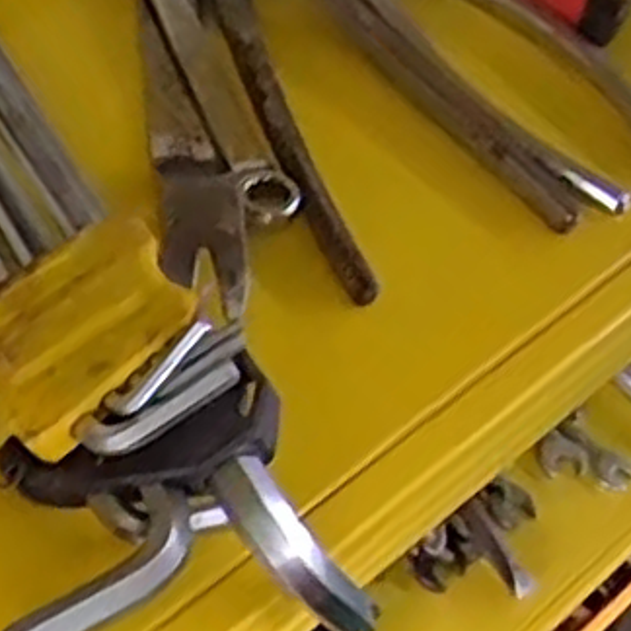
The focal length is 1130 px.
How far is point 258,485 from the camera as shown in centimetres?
21.5

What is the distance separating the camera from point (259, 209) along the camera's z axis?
11.01 inches

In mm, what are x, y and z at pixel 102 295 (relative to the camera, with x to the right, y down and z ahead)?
(-44, -4, 230)

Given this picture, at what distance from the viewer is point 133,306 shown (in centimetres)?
22.7

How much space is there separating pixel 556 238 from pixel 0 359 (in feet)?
0.481

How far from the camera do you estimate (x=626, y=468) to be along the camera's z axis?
34.91 inches

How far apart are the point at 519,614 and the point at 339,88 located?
0.568 meters

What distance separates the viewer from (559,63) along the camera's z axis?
0.336 metres

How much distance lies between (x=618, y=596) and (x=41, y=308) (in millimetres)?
1323

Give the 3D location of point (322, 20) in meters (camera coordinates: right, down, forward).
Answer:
(0.002, -0.087, 0.328)

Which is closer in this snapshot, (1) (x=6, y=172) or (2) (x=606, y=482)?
(1) (x=6, y=172)

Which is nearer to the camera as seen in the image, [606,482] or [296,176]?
[296,176]

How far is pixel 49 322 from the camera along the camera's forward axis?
0.228 metres

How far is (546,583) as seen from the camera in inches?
31.90

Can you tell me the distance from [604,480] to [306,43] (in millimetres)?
632

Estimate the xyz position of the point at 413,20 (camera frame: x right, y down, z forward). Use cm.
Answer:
(2.9, -8.8, 33.4)

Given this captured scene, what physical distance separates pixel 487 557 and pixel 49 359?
63.5 centimetres

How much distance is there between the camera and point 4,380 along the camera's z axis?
0.738ft

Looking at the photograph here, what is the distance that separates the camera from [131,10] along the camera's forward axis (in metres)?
0.327

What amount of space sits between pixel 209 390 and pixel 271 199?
3.15 inches
